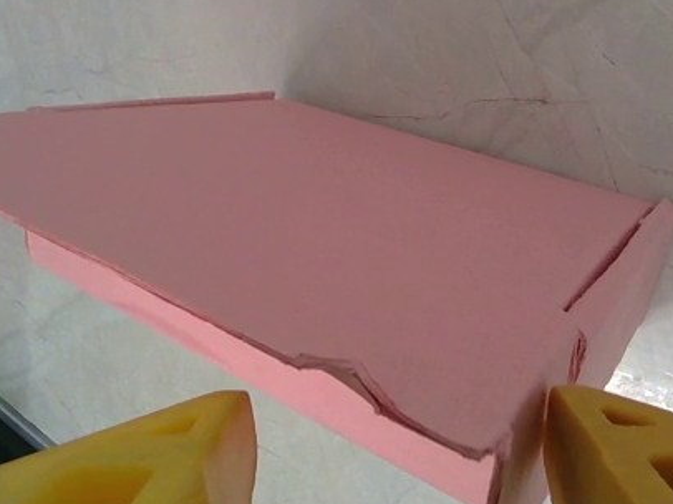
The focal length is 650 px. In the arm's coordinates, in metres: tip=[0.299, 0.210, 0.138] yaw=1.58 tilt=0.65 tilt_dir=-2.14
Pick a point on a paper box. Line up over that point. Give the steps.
Paper box: at (406, 285)
Where the gripper would land: (617, 248)
Gap right in the picture ~ -0.009 m
Gap up in the picture ~ 0.015 m (measured in the arm's xy plane; from this camera angle, the point appears below the landing spot)
Picture right, in the arm's axes = (cos(yaw), sin(yaw)) = (cos(1.58), sin(1.58)) = (-0.009, 1.000)
Picture up, in the arm's axes = (-sin(yaw), cos(yaw)) = (-1.000, -0.009)
Move = gap right * picture right + gap up * picture up = -0.009 * (-0.009, 1.000) + 0.015 * (-1.000, -0.009) = (-0.015, -0.009) m
New position = tip + move = (0.299, 0.210) + (-0.015, -0.009) = (0.284, 0.201) m
Distance to move = sqrt((-0.015)**2 + (-0.009)**2) = 0.017 m
Lined up before the move (within 0.02 m)? 0.017 < 0.02, so yes
